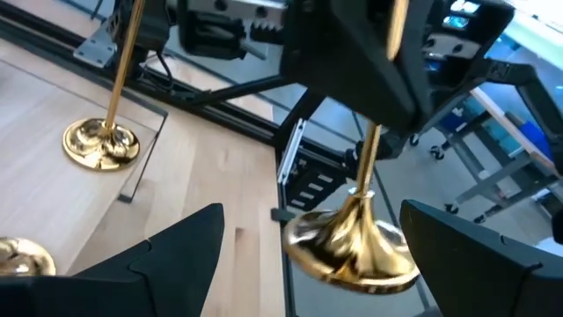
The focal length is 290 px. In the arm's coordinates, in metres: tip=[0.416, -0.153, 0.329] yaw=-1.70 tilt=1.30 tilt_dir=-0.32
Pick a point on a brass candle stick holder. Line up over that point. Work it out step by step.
Brass candle stick holder: at (356, 242)
Where the gripper would land: below the image
Offset right in the image ≈ 0.027 m
Offset up in the image ≈ -0.001 m
Image right, in the arm's axes = (cos(yaw), sin(yaw)) = (cos(-1.70), sin(-1.70)) = (-0.129, -0.992)
Image up, in the arm's axes = (-sin(yaw), cos(yaw)) = (0.992, -0.129)
Move = offset right × image right + offset up × image up = 0.027 × (-0.129, -0.992) + (-0.001) × (0.992, -0.129) = (-0.004, -0.027) m
New position = tip + move = (0.416, -0.153) + (-0.004, -0.027) = (0.412, -0.180) m
Distance to move = √((-0.004)² + (-0.027)²) = 0.027 m
Lined up already (within 0.02 m)? 0.027 ≥ 0.02, so no
